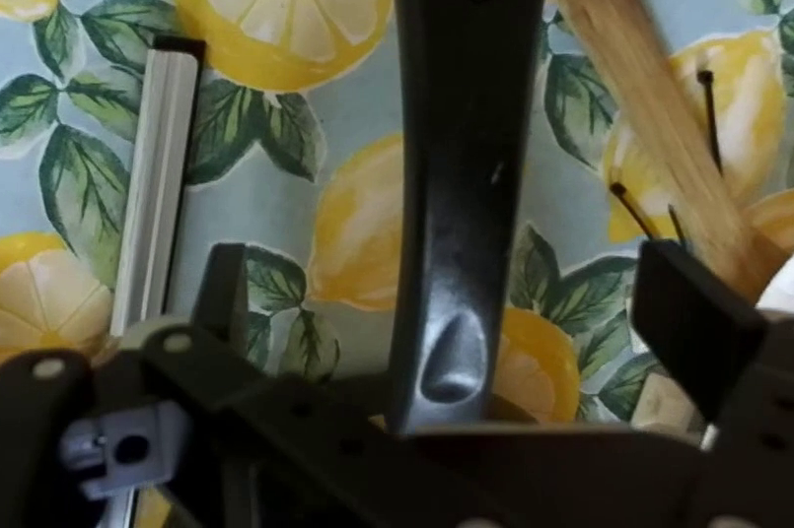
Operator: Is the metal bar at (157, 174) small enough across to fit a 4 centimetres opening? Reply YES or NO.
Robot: YES
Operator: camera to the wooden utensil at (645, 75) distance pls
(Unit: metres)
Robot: 0.265 metres
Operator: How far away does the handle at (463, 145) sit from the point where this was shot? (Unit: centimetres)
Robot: 15.1 centimetres
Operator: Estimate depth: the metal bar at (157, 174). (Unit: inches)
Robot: 9.8 inches
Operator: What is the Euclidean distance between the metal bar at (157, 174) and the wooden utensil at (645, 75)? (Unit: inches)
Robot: 7.1 inches
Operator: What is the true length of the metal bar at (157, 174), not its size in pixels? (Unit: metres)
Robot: 0.101 metres
